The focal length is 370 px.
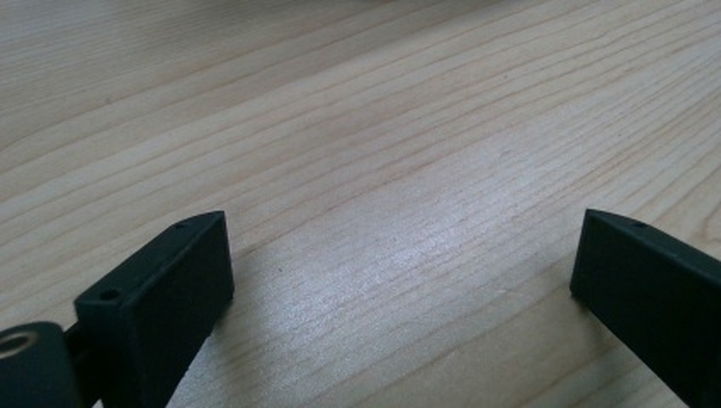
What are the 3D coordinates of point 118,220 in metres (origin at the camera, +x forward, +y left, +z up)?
(0.146, 0.097, -0.006)

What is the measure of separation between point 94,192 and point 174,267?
0.112 metres

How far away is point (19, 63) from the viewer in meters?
0.194

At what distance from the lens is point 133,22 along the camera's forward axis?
0.679 ft

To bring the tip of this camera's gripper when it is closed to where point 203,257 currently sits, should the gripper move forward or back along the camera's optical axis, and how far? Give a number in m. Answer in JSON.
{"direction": "back", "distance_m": 0.032}

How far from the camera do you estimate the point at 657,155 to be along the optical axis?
0.154 m

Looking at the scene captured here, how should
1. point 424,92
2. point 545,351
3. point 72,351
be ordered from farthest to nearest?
point 424,92, point 545,351, point 72,351

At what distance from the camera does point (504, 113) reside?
166 mm

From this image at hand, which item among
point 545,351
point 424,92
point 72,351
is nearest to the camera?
point 72,351

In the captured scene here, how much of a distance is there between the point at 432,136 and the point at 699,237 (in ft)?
0.348

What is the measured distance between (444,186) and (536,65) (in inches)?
3.39

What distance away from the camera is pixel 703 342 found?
0.221 feet

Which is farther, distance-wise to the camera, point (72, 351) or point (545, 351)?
point (545, 351)

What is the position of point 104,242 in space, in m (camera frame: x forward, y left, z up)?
(0.142, 0.099, -0.015)

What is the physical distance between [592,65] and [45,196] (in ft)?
0.836

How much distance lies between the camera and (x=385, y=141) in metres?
0.160

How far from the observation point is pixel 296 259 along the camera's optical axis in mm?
136

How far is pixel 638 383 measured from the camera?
0.373 feet

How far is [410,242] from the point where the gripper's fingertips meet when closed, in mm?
27

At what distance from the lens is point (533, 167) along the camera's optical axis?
15.2 centimetres

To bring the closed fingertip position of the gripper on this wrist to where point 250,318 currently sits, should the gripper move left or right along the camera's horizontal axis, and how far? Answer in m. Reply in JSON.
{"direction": "left", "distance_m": 0.047}

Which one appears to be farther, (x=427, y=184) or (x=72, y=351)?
(x=427, y=184)

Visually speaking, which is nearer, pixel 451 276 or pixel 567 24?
pixel 451 276

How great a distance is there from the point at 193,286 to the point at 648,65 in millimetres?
219

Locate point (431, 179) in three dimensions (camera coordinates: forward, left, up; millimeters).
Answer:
(151, -29, 10)

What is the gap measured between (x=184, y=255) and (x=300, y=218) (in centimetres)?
7.1

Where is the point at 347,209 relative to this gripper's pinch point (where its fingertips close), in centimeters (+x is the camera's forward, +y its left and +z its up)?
(3.2, 1.5, 0.5)
